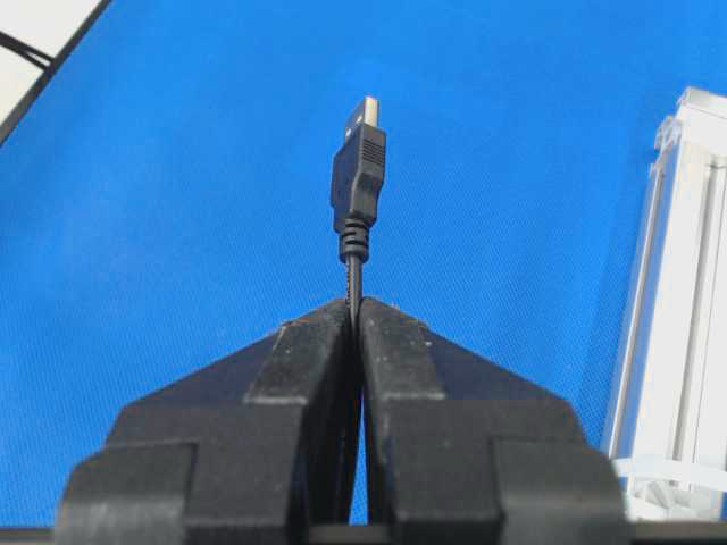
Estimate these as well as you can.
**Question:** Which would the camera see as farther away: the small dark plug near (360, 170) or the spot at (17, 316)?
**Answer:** the spot at (17, 316)

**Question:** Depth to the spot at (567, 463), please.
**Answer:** 8.0 centimeters

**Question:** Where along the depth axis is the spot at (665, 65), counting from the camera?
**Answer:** 34.2 centimeters

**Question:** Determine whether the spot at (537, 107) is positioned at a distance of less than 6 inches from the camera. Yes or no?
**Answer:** no

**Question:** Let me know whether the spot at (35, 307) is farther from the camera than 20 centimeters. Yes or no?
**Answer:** yes

